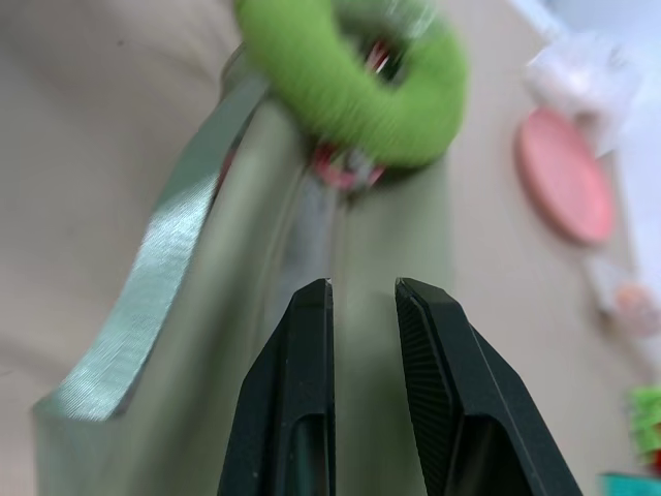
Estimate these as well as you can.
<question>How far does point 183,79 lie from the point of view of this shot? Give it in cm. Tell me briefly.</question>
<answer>In camera coordinates, point 183,79 has a depth of 27.1 centimeters.</answer>
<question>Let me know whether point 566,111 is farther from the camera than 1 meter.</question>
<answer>No</answer>
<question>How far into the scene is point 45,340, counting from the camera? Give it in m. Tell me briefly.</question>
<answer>The estimated depth of point 45,340 from the camera is 0.184 meters.</answer>
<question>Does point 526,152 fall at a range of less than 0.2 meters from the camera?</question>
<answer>No</answer>
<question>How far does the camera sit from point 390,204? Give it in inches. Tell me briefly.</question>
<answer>The depth of point 390,204 is 5.2 inches.</answer>
